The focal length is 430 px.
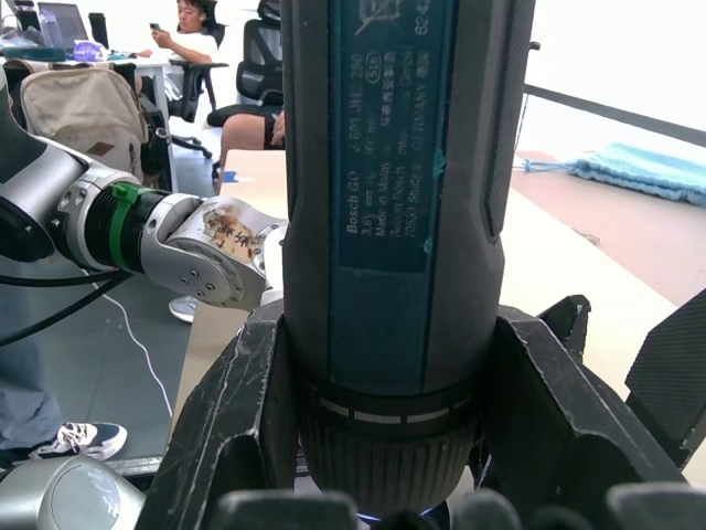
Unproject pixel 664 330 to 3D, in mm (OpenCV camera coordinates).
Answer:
(88, 20, 122)

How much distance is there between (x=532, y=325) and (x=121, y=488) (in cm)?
37.6

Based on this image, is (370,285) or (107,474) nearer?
(370,285)

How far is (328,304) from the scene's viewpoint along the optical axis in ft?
0.22

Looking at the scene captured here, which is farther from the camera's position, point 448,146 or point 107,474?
point 107,474

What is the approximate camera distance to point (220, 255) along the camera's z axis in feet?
0.74

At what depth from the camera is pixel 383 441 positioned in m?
0.07

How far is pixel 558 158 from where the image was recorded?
742 millimetres

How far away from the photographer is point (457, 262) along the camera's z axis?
0.06 m

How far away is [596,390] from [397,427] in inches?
1.22

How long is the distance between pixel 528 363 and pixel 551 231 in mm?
456

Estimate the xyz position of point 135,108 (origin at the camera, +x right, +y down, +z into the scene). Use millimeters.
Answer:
(-602, -417, 1190)

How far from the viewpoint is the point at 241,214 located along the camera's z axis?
243 millimetres

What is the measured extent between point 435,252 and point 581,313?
0.07 m

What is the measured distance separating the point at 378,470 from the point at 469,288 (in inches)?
1.50

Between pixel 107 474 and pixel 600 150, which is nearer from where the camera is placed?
pixel 107 474

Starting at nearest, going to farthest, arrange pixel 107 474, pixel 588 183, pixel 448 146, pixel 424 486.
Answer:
pixel 448 146
pixel 424 486
pixel 107 474
pixel 588 183

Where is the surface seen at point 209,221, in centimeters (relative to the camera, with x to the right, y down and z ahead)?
(-7.8, -2.1, 23.6)

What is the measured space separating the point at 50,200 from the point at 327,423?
24.9 cm

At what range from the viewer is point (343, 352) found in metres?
0.07

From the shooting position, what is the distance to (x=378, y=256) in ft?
0.21

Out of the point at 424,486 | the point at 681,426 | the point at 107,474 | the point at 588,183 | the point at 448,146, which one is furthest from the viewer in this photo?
the point at 588,183

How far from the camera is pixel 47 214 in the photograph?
0.25m
